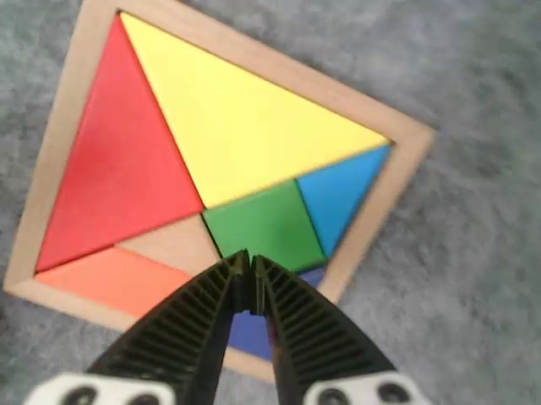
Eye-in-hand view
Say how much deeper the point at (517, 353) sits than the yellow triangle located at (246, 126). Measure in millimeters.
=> 37 millimeters
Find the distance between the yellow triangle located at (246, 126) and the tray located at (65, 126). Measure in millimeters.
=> 62 millimeters
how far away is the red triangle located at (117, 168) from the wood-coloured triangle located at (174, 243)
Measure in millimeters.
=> 35 millimeters
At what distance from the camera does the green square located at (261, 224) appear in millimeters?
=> 145 millimeters
